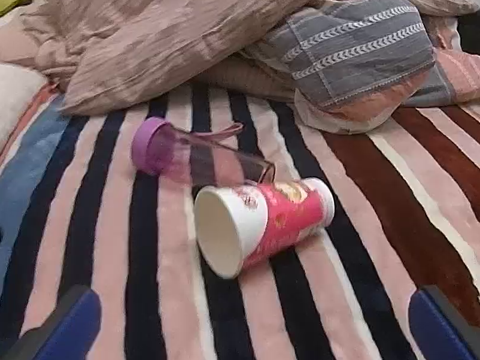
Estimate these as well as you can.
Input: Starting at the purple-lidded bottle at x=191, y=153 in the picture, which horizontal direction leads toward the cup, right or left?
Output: Right.
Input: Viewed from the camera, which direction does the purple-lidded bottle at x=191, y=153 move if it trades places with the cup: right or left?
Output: Right.
